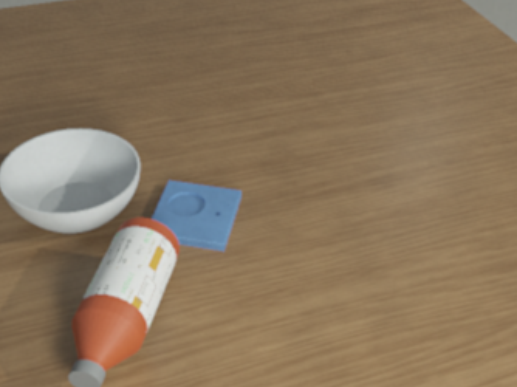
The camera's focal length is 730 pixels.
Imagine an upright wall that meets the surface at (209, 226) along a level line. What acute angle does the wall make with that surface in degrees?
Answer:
90
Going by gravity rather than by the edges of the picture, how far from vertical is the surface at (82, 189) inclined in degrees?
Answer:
89
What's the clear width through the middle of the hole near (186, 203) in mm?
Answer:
45
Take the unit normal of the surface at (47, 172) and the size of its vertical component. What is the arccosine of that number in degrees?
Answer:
51
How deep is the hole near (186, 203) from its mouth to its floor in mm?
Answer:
5
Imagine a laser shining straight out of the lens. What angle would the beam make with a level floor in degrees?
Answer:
40
